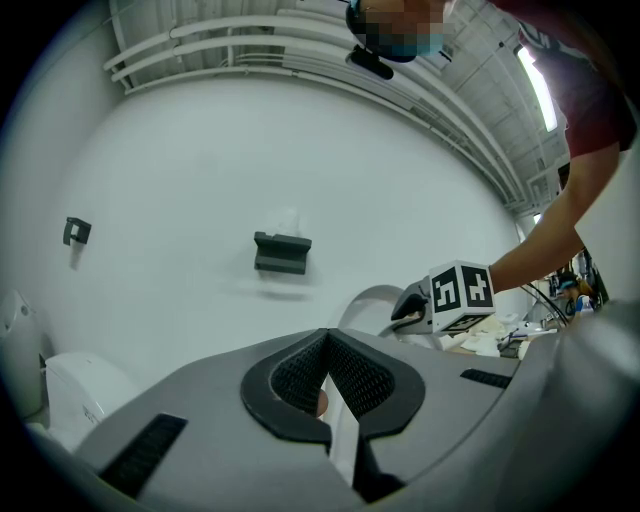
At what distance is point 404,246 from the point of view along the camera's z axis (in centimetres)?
63.9

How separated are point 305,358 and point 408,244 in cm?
70.7

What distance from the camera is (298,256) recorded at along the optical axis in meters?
0.476

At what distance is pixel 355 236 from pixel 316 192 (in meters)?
0.236

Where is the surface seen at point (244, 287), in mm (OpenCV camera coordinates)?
(-244, 105, 430)

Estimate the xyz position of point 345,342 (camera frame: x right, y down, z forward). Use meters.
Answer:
(0.013, 0.055, 0.084)

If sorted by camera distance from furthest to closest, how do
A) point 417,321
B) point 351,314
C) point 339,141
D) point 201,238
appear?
point 339,141 → point 201,238 → point 351,314 → point 417,321

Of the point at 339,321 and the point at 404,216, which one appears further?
the point at 404,216

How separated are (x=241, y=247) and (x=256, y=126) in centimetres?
65.0

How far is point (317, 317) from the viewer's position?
46.7 cm

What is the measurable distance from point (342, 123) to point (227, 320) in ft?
3.835

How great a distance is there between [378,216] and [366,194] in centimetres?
11.7

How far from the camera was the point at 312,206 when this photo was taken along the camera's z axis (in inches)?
22.12

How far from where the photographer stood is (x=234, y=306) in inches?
16.05

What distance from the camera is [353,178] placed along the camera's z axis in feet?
2.161

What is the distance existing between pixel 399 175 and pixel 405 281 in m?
0.610

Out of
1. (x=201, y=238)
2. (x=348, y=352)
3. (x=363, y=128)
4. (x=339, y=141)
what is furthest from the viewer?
(x=363, y=128)

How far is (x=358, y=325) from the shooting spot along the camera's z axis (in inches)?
12.23

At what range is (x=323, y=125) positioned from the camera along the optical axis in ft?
2.367

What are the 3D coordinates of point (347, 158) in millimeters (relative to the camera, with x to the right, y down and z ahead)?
(121, -482, 688)

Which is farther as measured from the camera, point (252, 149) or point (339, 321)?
point (252, 149)

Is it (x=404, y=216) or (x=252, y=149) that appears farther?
(x=404, y=216)

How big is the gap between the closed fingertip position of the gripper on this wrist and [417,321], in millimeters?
212

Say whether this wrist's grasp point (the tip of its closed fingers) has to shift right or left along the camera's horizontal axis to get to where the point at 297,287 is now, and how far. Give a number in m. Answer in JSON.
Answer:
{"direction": "left", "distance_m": 0.091}

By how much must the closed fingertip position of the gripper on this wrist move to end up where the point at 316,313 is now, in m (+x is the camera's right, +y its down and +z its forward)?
(-0.031, 0.141, 0.359)

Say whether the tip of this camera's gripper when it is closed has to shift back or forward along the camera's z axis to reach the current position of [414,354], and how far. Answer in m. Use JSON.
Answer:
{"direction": "back", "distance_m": 0.044}

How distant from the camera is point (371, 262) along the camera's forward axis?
0.569 meters
